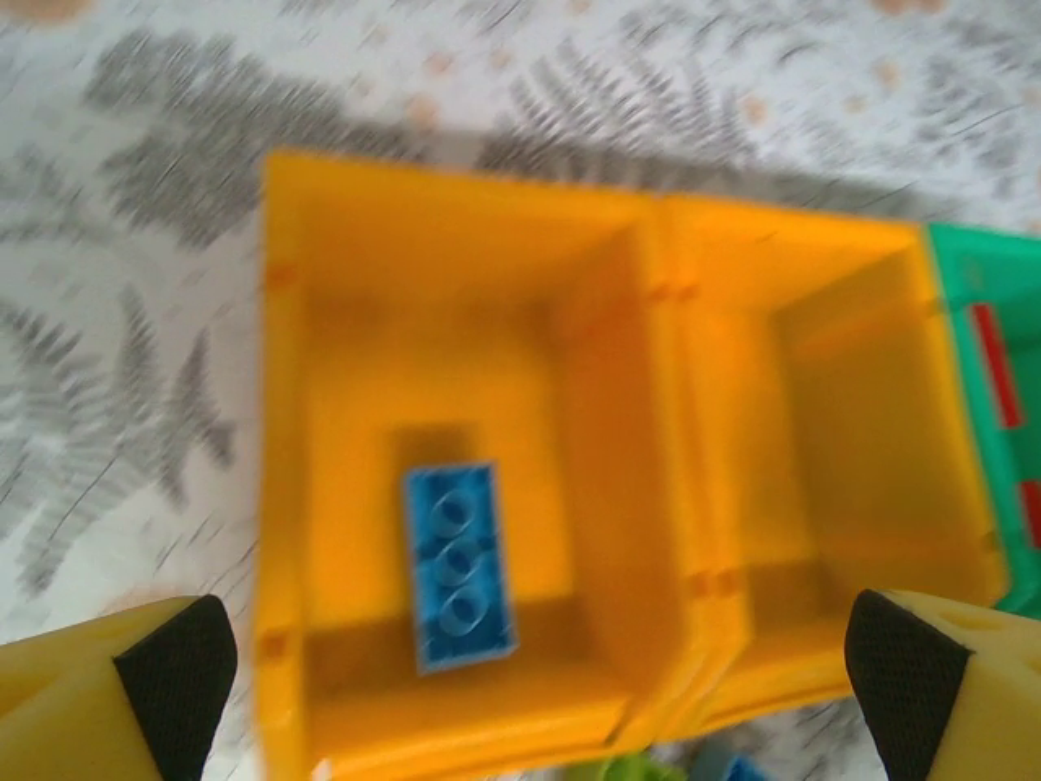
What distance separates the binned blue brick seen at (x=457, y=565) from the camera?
21.4cm
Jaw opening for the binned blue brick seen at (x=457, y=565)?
3.0cm
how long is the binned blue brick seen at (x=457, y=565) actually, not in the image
6.5cm
